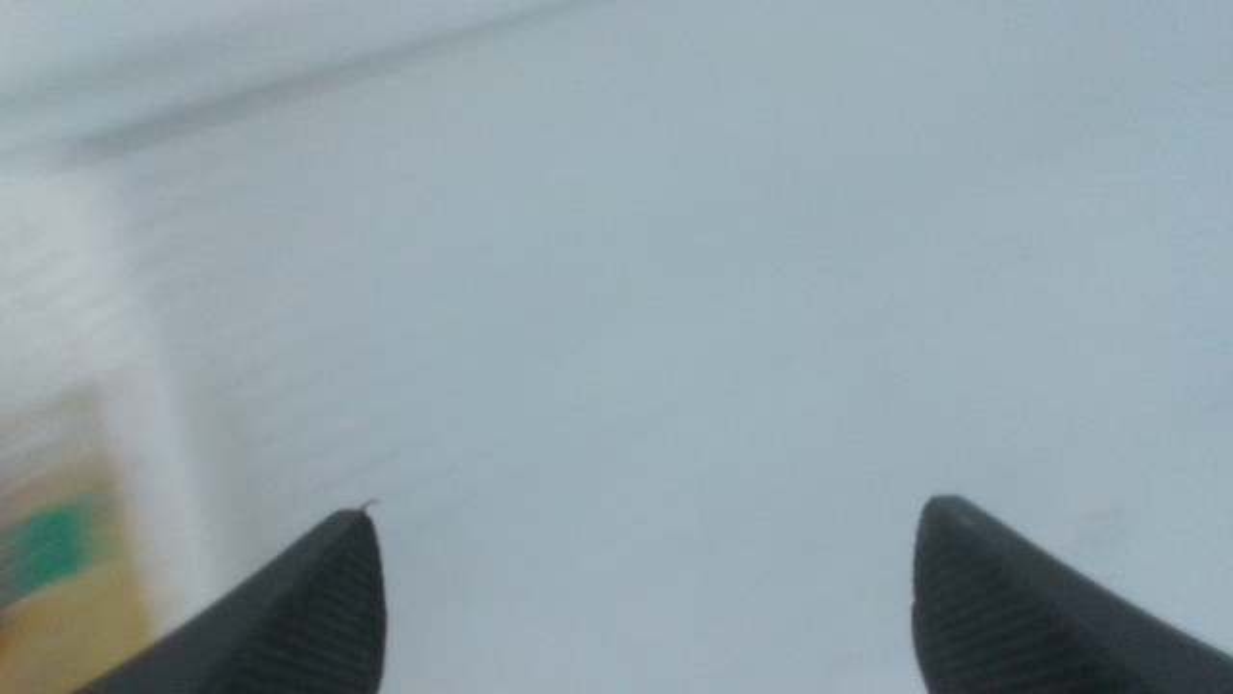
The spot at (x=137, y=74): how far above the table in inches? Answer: 1.7 inches.
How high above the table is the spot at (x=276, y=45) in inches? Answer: 1.5 inches.
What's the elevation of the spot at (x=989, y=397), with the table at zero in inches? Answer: 0.0 inches.
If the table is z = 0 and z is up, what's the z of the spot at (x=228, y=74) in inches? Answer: 1.1 inches.
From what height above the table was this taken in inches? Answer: 15.9 inches.
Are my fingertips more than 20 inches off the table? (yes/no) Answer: No.
